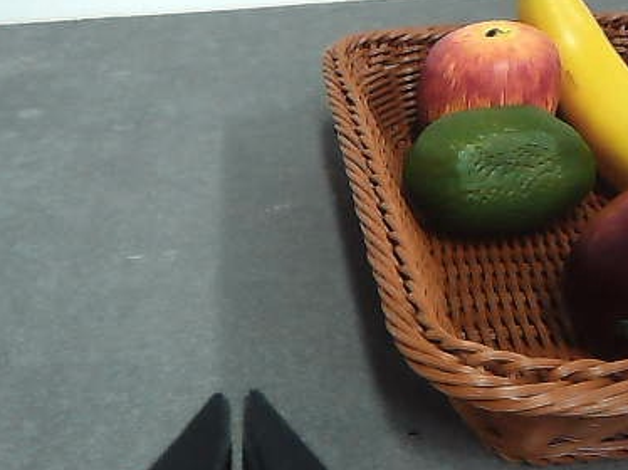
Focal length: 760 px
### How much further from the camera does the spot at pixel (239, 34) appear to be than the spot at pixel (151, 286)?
About 302 mm further away.

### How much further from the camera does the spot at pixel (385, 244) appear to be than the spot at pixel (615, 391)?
About 55 mm further away.

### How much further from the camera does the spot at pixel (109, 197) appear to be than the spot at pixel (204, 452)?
About 317 mm further away.

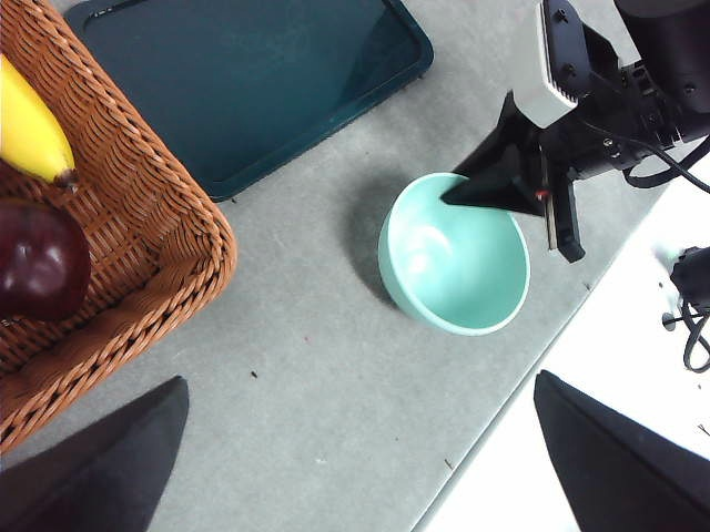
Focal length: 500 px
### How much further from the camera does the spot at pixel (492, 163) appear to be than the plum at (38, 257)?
About 133 mm further away.

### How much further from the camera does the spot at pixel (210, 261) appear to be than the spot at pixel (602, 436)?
About 190 mm further away.

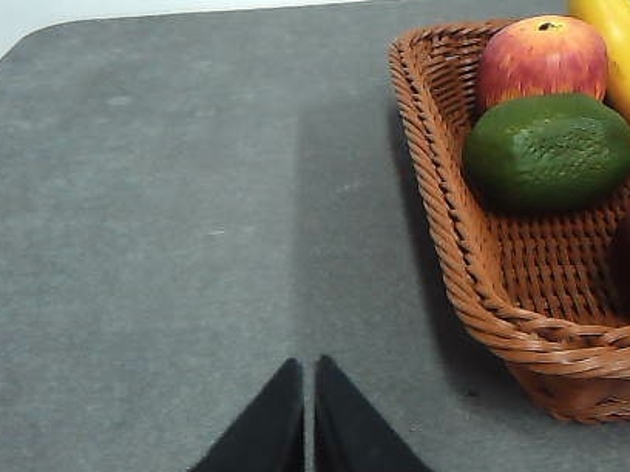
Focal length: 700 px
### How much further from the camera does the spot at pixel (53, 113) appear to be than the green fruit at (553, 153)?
About 201 mm further away.

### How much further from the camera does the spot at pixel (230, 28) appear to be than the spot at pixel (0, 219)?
About 264 mm further away.

